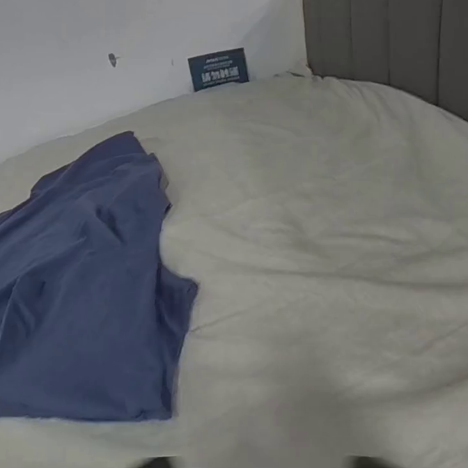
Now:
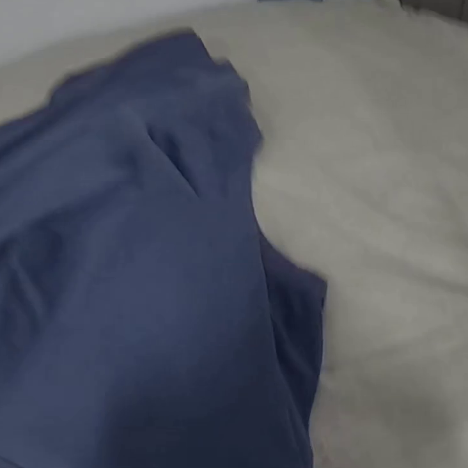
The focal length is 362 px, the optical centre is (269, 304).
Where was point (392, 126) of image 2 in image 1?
[262, 181]
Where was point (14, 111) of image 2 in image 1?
[5, 205]
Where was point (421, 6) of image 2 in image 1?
[326, 73]
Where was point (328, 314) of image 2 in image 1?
[195, 300]
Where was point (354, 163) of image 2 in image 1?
[228, 211]
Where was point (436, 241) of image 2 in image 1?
[275, 249]
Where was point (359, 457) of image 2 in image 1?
[206, 373]
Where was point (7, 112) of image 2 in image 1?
[0, 206]
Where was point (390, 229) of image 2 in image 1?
[244, 247]
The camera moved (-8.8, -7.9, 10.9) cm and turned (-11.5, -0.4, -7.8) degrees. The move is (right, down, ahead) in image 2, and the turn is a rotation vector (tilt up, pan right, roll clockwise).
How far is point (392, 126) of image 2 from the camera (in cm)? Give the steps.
Same point in image 1: (262, 181)
Lens distortion: too large to triangulate
Depth ~ 28.6 cm
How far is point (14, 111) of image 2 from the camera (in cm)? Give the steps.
Same point in image 1: (5, 205)
Lens distortion: too large to triangulate
Depth ~ 37.7 cm
